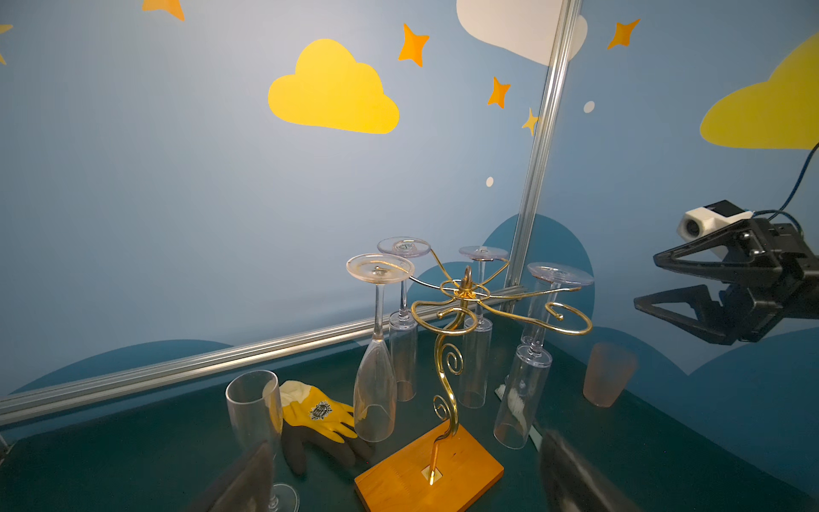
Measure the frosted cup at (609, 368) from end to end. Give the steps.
Actual size ≈ 13.1 cm
Endpoints: (592, 403), (620, 346)
Size in the image = √((620 − 592)² + (403 − 346)²) = 64 px
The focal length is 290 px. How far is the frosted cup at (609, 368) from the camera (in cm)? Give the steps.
Distance from the camera = focal length × actual size / size in the image = 290 × 13.1 / 64 = 59.4 cm
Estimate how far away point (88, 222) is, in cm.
43.0
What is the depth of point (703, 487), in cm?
48.8
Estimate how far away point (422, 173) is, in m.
0.679
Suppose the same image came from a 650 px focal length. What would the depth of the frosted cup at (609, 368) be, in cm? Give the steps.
Distance from the camera = focal length × actual size / size in the image = 650 × 13.1 / 64 = 133.0 cm
